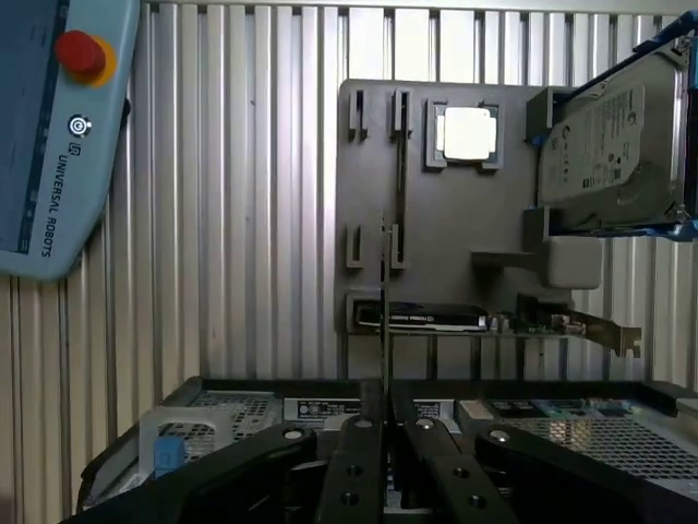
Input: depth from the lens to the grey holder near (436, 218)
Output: 36.6 centimeters
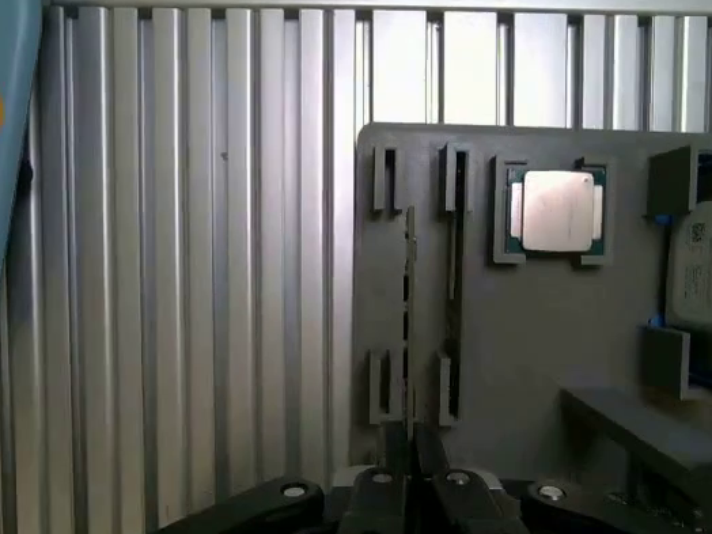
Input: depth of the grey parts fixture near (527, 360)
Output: 29.2 centimeters
